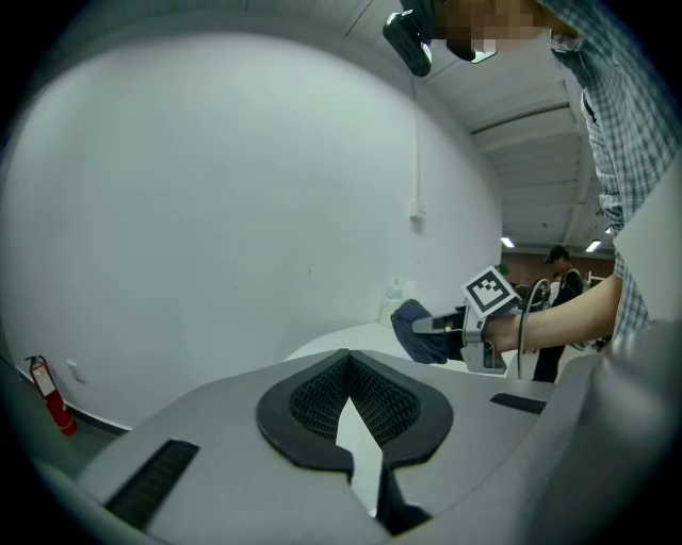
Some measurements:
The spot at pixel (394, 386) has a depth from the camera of 0.066 m.
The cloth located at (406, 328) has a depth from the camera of 0.326 m.
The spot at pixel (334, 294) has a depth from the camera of 0.622 m.
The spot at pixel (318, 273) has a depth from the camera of 0.587 m.
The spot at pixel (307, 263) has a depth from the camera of 0.566 m.
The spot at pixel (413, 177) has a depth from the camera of 0.783 m.
